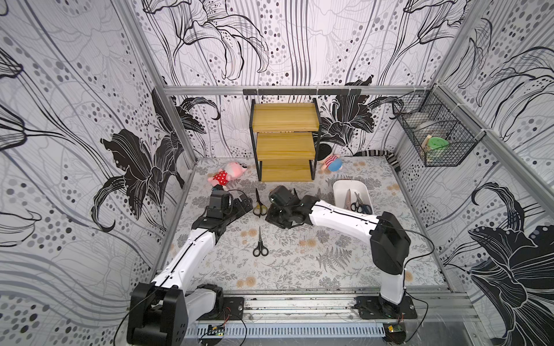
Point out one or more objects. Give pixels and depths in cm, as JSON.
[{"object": "striped plush tail", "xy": [390, 156], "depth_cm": 123.4}, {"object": "wooden three tier shelf", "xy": [285, 135], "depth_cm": 113.4}, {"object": "blue pink plush toy", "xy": [333, 163], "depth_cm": 113.8}, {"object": "green lid in basket", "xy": [434, 143], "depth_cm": 81.0}, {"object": "black wire basket", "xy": [438, 128], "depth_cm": 80.2}]
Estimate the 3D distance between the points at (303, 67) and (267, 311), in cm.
96.4
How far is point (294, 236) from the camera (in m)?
0.93
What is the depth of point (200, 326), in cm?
72.4
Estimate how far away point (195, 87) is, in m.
0.94
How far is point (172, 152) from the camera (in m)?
1.07
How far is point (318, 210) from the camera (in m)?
0.59
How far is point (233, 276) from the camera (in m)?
0.83
